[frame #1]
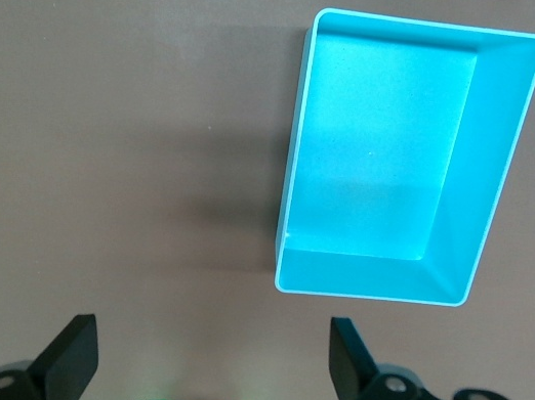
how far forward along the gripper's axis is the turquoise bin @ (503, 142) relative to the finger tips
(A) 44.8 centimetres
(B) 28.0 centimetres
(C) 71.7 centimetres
(B) 28.0 centimetres
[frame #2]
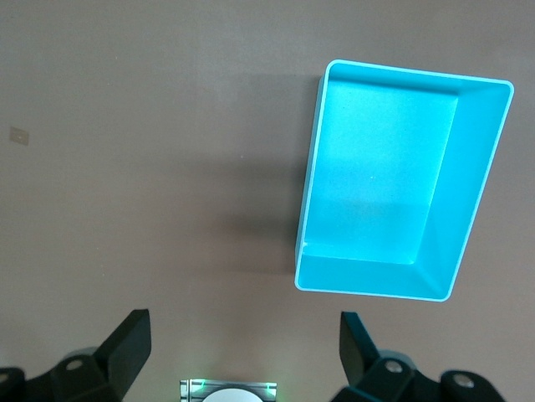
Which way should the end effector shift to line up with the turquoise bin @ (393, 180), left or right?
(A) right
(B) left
(A) right
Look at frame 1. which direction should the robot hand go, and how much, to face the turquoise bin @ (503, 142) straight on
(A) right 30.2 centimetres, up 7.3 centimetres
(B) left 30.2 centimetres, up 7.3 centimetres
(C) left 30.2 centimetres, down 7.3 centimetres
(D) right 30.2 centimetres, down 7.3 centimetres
(A) right 30.2 centimetres, up 7.3 centimetres
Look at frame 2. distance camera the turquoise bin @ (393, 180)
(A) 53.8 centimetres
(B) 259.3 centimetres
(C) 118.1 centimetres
(A) 53.8 centimetres
